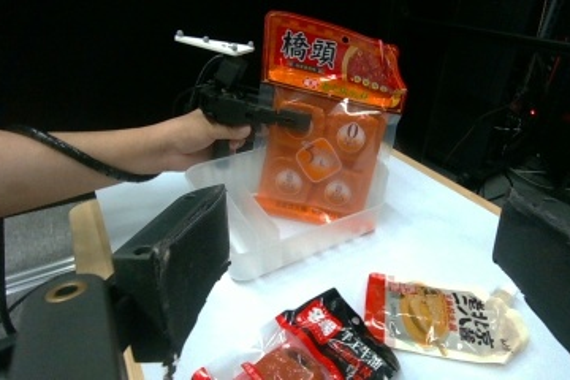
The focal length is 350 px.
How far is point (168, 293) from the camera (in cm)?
6.6
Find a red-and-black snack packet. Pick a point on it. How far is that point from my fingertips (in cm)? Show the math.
Where the fingertips would meet: at (354, 209), depth: about 11.2 cm
Red-and-black snack packet: at (323, 322), depth: about 33.9 cm
Forward = object depth - fingertip depth = 33.9 - 11.2 = 22.7 cm
Right of the fingertips: about -1.2 cm
Down from the fingertips: about 12.4 cm
Straight-line distance = sqrt(forward^2 + right^2 + down^2) = sqrt(22.7^2 + (-1.2)^2 + 12.4^2) = 25.9 cm
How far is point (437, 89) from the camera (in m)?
1.494
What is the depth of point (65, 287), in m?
0.060
